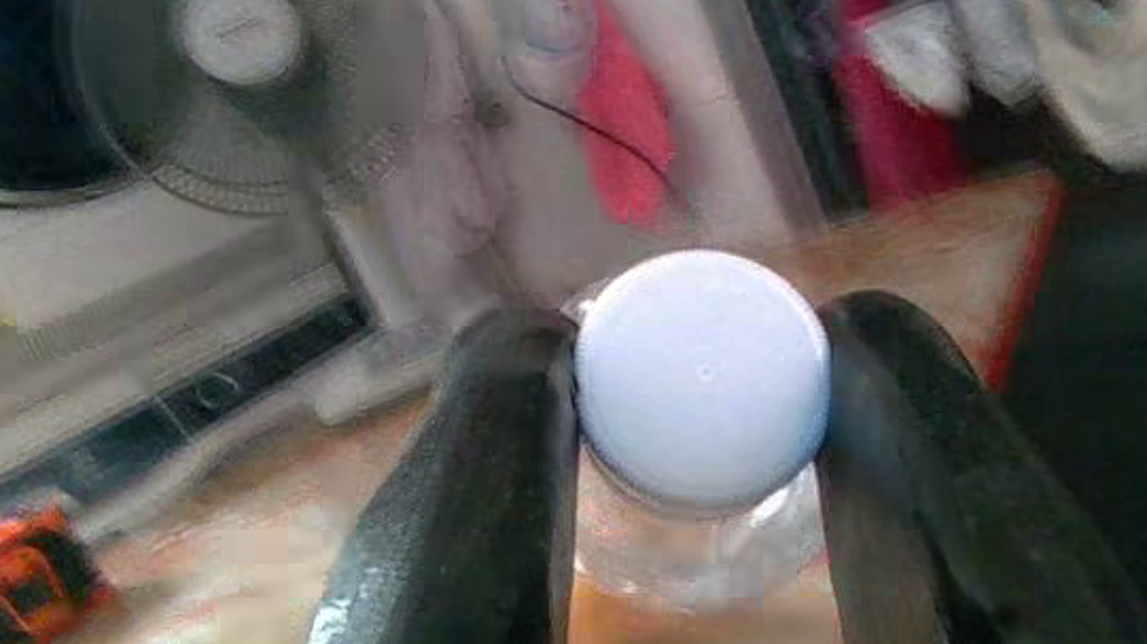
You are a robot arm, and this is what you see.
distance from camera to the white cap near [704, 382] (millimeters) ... 88
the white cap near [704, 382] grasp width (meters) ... 0.026
